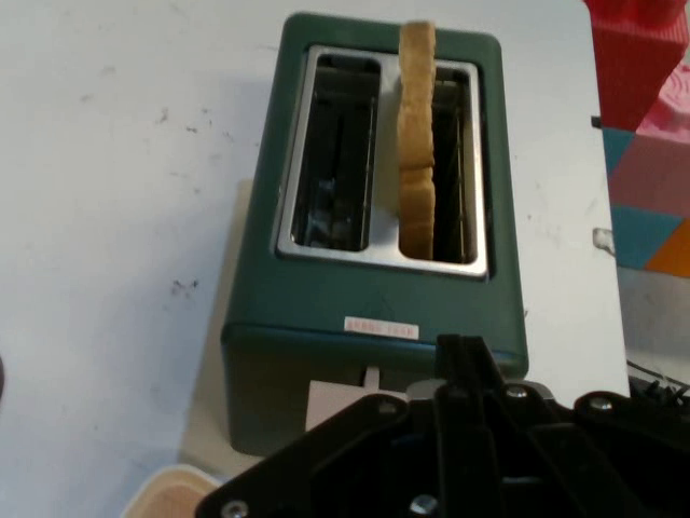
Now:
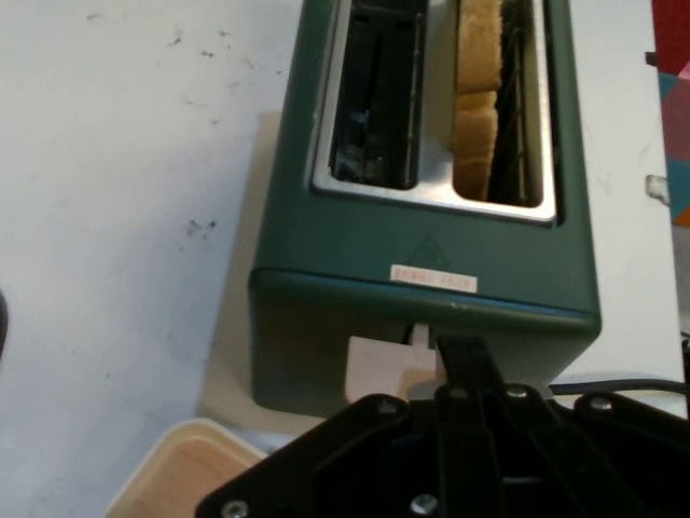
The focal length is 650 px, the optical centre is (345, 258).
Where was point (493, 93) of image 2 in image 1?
[430, 169]
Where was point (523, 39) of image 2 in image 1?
[462, 118]
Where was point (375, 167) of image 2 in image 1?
[341, 229]
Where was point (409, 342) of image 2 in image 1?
[363, 384]
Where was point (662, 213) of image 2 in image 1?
[609, 262]
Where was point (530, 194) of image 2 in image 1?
[467, 253]
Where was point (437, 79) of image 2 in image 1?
[385, 155]
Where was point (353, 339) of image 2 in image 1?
[313, 383]
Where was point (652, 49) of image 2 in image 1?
[598, 113]
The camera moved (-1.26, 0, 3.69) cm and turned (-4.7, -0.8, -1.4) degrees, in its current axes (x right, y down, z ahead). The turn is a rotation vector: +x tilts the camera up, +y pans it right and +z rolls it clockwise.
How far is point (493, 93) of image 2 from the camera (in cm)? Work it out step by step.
Same point in image 1: (430, 169)
Lens distortion: small
With the camera's turn undone = (430, 169) rotated by (4.7, 0.8, 1.4) degrees = (443, 116)
Parallax in x = 443 - 493 = -50 px
Pixels from centre = 443 - 345 = 98 px
Depth = (focal length × move right - pixels from centre × move ahead) / parallax = (650 × (-1.26) - 98 × 3.69) / (-50) = (-819 - 361.62) / (-50) = -1180.62 / (-50) = 23.6 cm
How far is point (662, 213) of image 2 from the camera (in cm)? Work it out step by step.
Same point in image 1: (609, 262)
Lens distortion: small
With the camera's turn undone = (609, 262) rotated by (4.7, 0.8, 1.4) degrees = (621, 215)
Parallax in x = 621 - 662 = -41 px
Pixels from centre = 621 - 345 = 276 px
Depth = (focal length × move right - pixels from centre × move ahead) / parallax = (650 × (-1.26) - 276 × 3.69) / (-41) = (-819 - 1018.44) / (-41) = -1837.44 / (-41) = 44.8 cm
